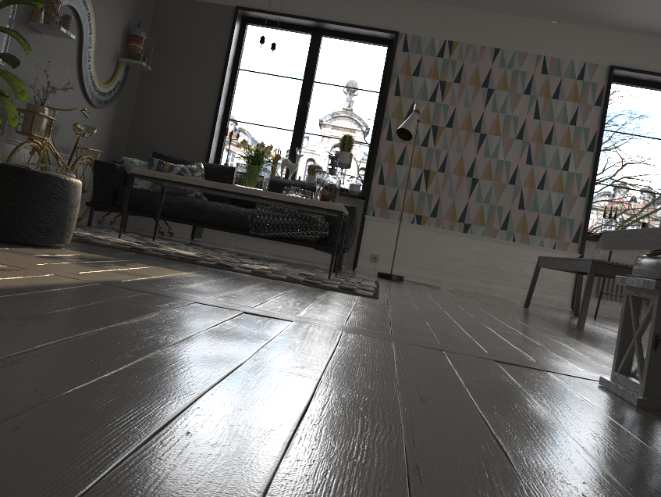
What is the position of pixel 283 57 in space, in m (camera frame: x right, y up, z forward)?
(-2.66, 10.84, 38.64)

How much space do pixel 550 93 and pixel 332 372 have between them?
21.4 feet

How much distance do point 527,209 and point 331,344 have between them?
19.2ft

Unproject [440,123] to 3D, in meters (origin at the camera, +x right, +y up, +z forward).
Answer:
(1.18, 1.34, 7.35)

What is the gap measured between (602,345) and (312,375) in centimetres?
256

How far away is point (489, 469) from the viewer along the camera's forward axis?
988 mm

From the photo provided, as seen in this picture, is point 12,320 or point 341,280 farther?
point 341,280

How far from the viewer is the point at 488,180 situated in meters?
7.32

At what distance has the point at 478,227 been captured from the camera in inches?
288

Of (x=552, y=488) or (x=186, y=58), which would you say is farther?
(x=186, y=58)

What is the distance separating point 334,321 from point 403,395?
102cm

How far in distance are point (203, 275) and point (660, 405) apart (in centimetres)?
207

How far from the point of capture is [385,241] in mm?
7390

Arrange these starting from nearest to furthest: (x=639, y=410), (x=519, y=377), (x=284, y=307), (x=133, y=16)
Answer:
(x=639, y=410)
(x=519, y=377)
(x=284, y=307)
(x=133, y=16)

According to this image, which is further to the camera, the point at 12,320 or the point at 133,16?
the point at 133,16

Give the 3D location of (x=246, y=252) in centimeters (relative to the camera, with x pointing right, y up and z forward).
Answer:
(-83, -3, 686)

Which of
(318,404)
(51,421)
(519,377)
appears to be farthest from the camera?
(519,377)

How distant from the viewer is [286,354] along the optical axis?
159 cm

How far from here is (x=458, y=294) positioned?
20.3ft

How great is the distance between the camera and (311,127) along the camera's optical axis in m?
38.5

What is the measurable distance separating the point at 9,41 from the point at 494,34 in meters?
4.79

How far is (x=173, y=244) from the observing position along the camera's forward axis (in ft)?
17.2

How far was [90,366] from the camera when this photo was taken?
1.15 meters
